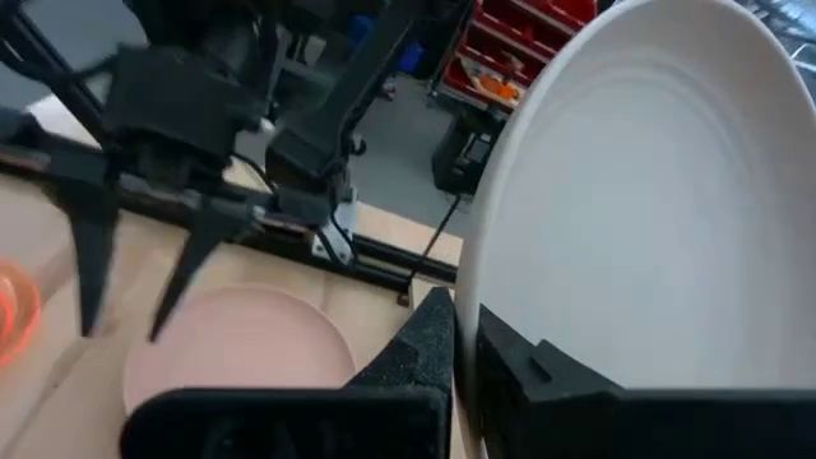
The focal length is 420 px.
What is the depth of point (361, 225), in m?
0.62
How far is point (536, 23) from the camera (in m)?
3.18
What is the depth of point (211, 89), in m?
0.19
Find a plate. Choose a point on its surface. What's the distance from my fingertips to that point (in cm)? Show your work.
Where the fingertips would meet: pixel (449, 303), depth ≈ 10.9 cm
Plate: pixel (247, 338), depth ≈ 40.4 cm
Forward = object depth - fingertip depth = 40.4 - 10.9 = 29.5 cm
Right of the fingertips ≈ -16.8 cm
Down from the fingertips ≈ 8.5 cm
Straight-line distance = √(forward² + right² + down²) = √(29.5² + (-16.8)² + 8.5²) = 35.0 cm
